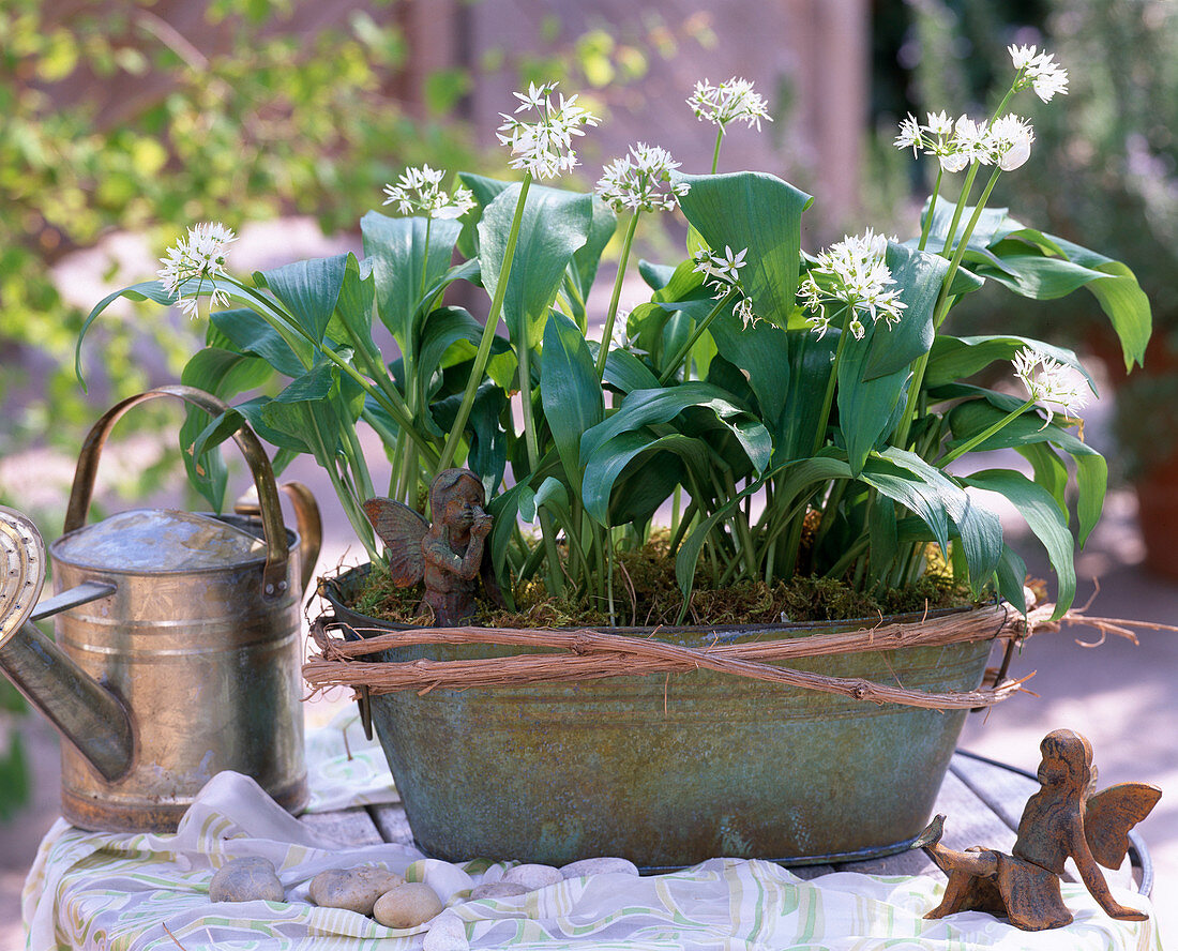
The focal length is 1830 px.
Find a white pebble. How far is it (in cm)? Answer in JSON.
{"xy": [352, 888], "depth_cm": 99.5}
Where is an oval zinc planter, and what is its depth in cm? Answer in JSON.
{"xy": [674, 753], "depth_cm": 100.7}
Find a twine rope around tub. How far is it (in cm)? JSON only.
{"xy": [657, 658], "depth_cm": 96.0}
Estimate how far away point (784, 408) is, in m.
1.023
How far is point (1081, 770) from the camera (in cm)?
95.7
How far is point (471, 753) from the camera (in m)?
1.015
